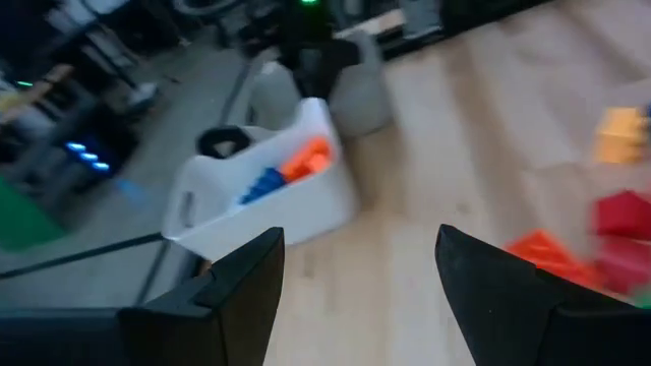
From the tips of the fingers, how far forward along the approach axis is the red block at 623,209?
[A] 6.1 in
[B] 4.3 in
B

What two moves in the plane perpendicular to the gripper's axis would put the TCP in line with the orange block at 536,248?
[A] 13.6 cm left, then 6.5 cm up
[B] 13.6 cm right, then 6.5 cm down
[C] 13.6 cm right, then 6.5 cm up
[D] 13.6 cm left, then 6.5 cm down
B

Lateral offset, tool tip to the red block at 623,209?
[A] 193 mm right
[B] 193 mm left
A

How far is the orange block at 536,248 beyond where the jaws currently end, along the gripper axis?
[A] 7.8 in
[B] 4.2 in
B

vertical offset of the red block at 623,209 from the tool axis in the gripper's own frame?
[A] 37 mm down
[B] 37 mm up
A

